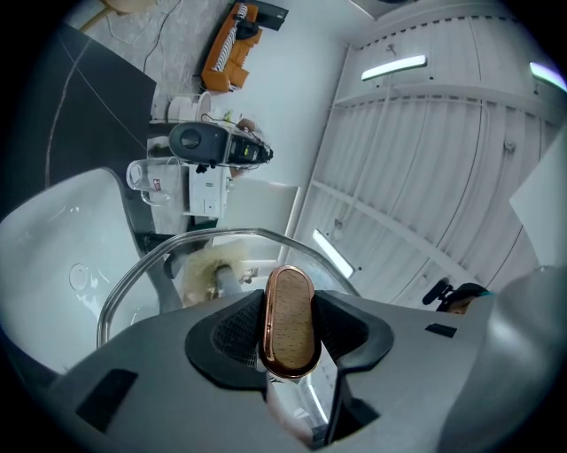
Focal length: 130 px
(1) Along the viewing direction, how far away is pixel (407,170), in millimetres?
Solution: Approximately 1342 mm
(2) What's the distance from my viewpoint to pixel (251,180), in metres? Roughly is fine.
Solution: Approximately 2.89 m
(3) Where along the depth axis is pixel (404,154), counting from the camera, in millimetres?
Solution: Approximately 1360 mm
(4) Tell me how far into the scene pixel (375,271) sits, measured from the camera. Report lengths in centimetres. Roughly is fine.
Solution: Approximately 174 cm
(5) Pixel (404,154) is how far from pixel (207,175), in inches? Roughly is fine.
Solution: Approximately 120 in
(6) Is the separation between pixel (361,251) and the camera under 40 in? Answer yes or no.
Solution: No
